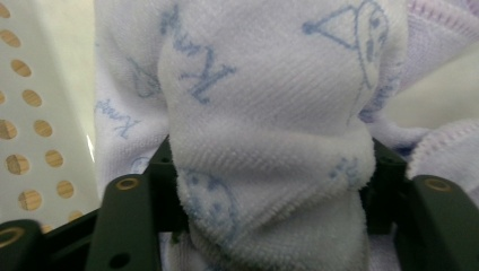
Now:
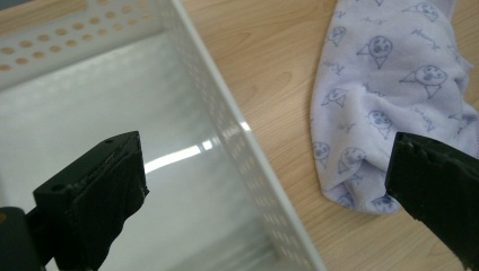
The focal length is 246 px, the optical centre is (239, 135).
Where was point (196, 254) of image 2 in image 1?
out of view
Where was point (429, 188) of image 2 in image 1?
on the gripper
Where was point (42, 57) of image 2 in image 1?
out of view
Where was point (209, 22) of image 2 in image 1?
out of view
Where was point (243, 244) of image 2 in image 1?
out of view
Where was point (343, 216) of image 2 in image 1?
out of view
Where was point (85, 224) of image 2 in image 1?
on the gripper
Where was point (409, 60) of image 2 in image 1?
out of view
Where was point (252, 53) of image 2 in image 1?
out of view
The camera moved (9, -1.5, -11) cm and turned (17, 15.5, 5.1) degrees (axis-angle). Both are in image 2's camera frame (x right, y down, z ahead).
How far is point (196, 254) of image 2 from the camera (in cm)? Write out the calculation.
Same point in image 1: out of view, so can't triangulate
Depth by eye ≈ 21.3 cm
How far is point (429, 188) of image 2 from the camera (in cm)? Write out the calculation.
Same point in image 1: it moves with the camera, so can't triangulate
Depth by eye ≈ 7.2 cm
